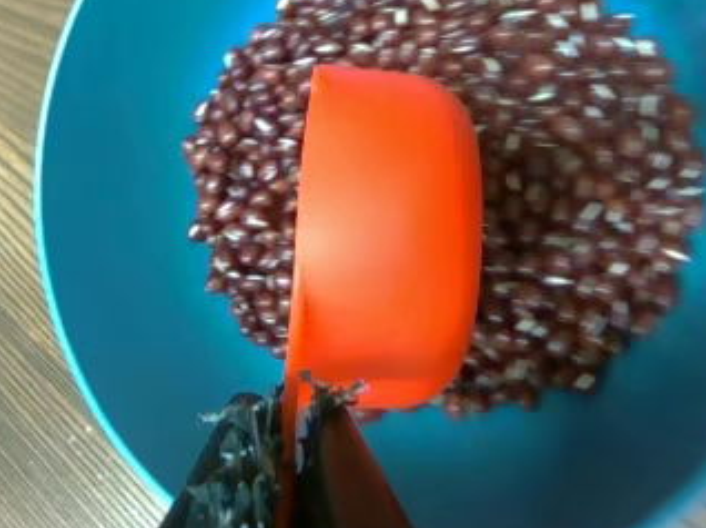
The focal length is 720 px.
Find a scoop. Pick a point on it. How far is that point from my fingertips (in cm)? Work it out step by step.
Where the fingertips would meet: at (302, 434), depth: about 9.5 cm
Scoop: at (391, 185), depth: about 11.4 cm
Ahead = object depth - fingertip depth = 11.4 - 9.5 = 1.9 cm
Right of the fingertips: about 1.4 cm
Down from the fingertips: about -3.2 cm
Total distance = sqrt(ahead^2 + right^2 + down^2) = sqrt(1.9^2 + 1.4^2 + (-3.2)^2) = 4.0 cm
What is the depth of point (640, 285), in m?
0.160
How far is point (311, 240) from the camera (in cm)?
11.1
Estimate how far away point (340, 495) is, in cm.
6.6
